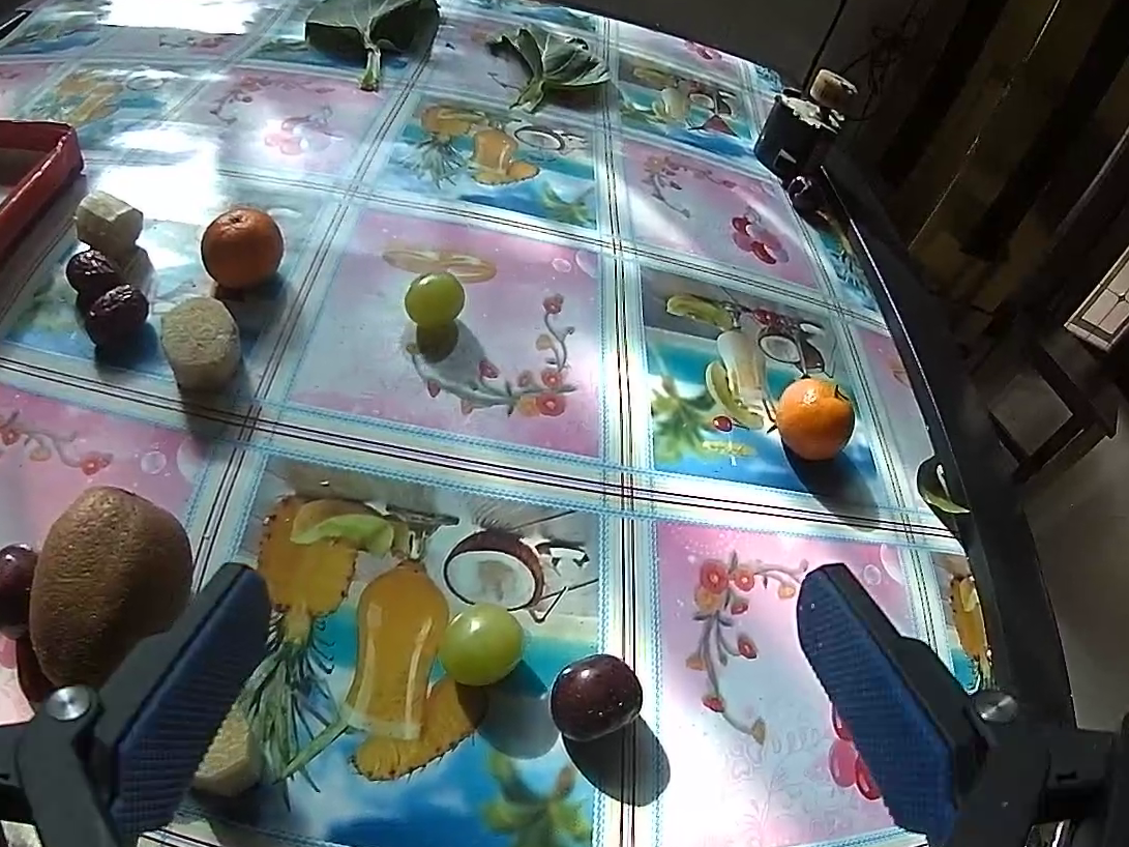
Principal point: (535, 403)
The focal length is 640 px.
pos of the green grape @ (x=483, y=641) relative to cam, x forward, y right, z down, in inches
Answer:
(6.8, -0.5, 2.8)
